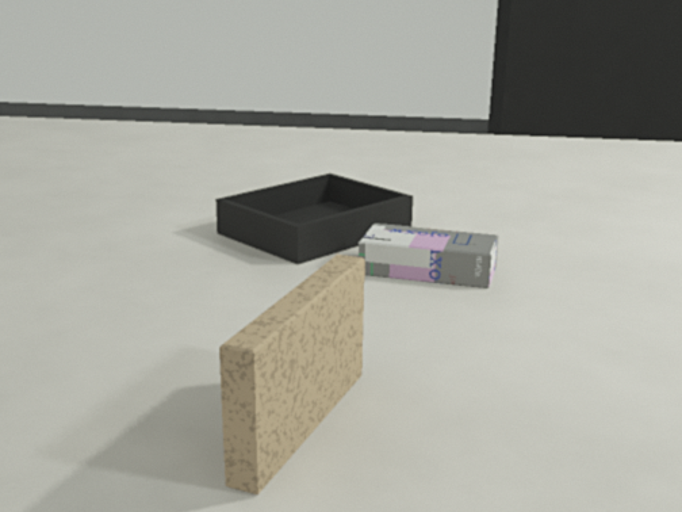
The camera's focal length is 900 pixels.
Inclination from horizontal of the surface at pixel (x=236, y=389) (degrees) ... 90
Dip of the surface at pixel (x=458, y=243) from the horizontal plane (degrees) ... 0
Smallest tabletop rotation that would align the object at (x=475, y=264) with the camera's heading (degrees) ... 75
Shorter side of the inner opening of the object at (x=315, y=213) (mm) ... 59
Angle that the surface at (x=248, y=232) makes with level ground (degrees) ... 90
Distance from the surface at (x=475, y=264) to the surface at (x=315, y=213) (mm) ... 129
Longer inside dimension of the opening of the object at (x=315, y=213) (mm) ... 77
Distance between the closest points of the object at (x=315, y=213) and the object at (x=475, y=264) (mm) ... 14
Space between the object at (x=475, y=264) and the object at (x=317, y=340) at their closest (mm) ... 101
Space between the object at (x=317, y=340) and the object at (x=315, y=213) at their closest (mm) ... 117
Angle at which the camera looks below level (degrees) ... 20
